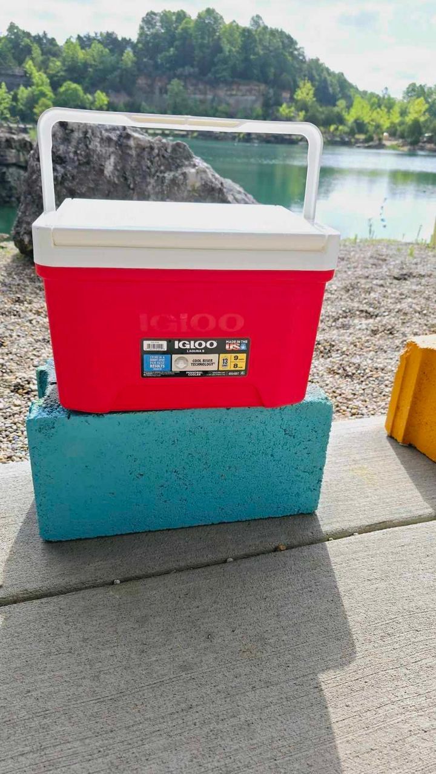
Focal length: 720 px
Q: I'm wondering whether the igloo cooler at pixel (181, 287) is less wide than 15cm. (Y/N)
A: N
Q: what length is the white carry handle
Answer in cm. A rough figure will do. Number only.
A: 35
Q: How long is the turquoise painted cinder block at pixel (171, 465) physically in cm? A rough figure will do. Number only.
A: 39
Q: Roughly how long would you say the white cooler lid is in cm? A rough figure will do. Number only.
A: 35
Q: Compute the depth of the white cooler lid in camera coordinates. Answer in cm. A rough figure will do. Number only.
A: 79
